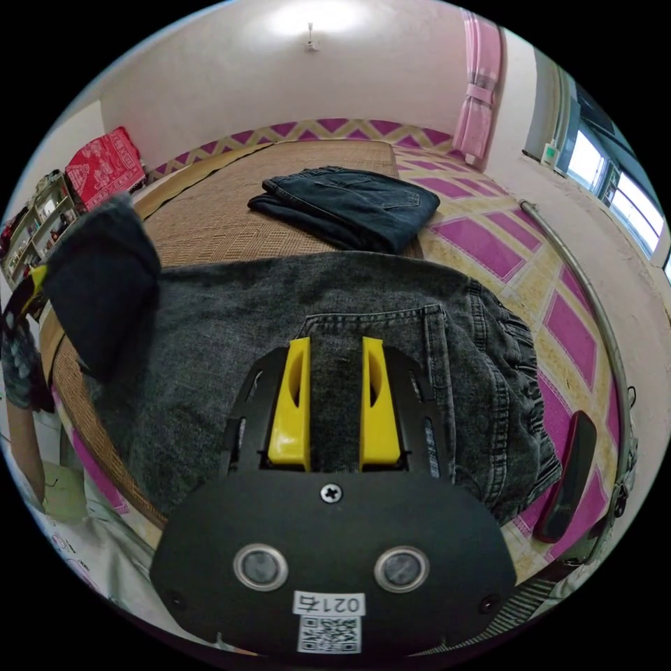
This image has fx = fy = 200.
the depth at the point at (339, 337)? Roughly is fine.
Depth: 20 centimetres.
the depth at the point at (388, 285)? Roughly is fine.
Depth: 22 centimetres.
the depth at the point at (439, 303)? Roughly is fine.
Depth: 20 centimetres.
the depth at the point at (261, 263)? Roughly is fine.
Depth: 25 centimetres.
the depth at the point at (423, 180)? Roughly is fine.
Depth: 55 centimetres.
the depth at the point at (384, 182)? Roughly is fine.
Depth: 39 centimetres.
